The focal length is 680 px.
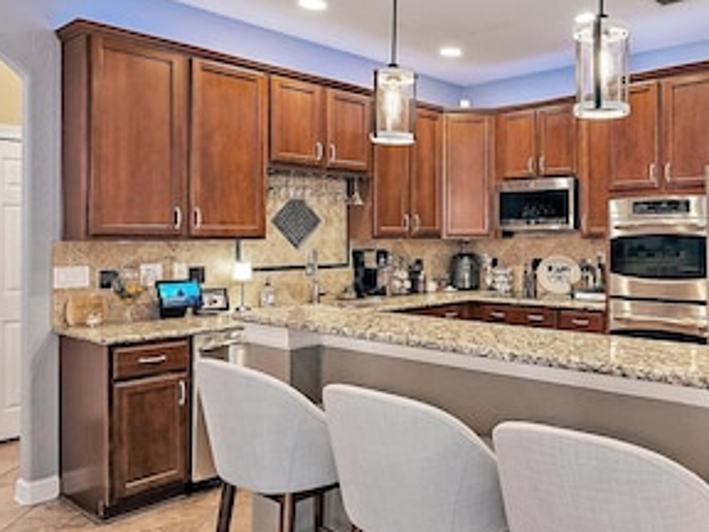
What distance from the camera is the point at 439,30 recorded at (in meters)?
4.52

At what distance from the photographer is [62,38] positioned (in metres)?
4.00

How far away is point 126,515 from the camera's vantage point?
3.76 meters

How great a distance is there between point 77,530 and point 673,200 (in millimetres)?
3627

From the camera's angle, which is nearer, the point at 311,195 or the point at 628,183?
the point at 628,183

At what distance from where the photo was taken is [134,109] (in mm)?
3976

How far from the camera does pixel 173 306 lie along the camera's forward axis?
4289mm

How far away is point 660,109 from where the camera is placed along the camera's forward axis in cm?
407

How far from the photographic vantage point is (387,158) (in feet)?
16.8

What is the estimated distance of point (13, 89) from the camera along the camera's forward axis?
5.19 meters

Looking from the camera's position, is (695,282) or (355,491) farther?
(695,282)

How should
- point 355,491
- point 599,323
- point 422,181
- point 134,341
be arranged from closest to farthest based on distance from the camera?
1. point 355,491
2. point 134,341
3. point 599,323
4. point 422,181

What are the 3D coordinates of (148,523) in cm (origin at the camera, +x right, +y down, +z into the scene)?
(-92, 124, 366)

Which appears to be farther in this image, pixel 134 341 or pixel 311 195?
pixel 311 195

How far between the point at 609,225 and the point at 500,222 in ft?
3.53

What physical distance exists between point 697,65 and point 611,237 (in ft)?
4.06

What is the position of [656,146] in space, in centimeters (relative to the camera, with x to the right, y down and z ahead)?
(198, -79, 411)

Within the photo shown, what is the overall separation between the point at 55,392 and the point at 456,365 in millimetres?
2701

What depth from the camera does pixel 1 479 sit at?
4518 millimetres

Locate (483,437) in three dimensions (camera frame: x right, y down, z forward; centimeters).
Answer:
(41, 52, 206)

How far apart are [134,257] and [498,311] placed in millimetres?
2367

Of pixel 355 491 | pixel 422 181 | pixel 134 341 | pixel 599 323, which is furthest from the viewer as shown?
pixel 422 181

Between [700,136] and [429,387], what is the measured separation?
2.78 metres
